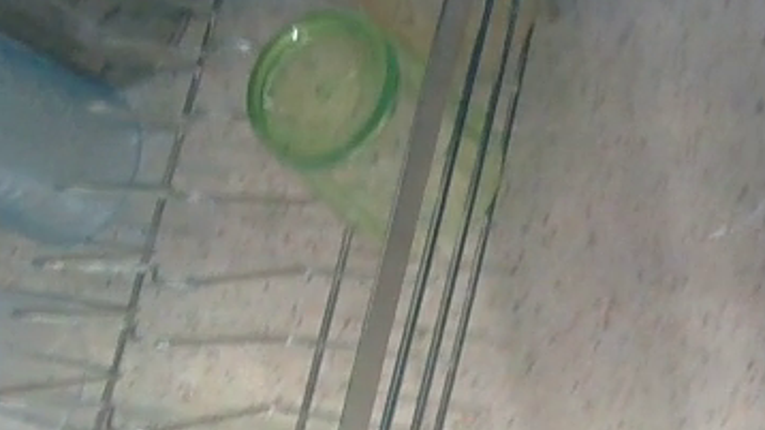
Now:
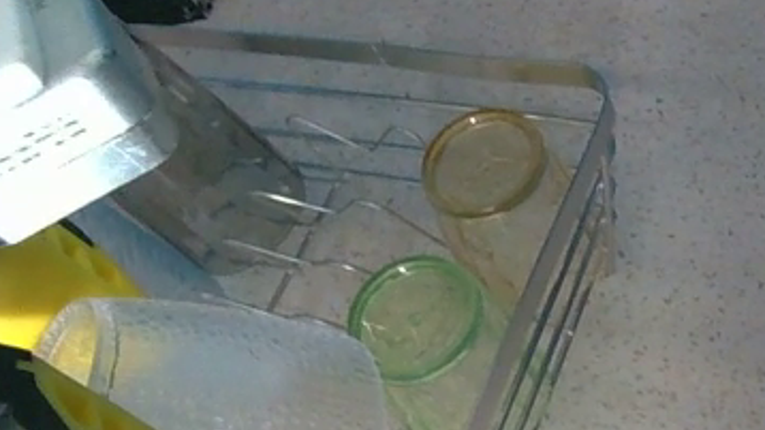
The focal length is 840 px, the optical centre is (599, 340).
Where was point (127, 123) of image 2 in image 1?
moved
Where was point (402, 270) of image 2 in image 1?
[299, 35]
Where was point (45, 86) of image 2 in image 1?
moved
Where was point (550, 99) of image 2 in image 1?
out of view
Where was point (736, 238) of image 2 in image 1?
out of view
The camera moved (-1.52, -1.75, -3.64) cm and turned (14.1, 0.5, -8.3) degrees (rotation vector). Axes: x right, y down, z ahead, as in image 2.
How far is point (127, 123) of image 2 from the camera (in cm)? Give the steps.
In image 1: it moved, so can't triangulate
Estimated depth ≈ 15.3 cm
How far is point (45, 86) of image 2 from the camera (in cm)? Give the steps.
In image 1: it moved, so can't triangulate
Estimated depth ≈ 14.2 cm
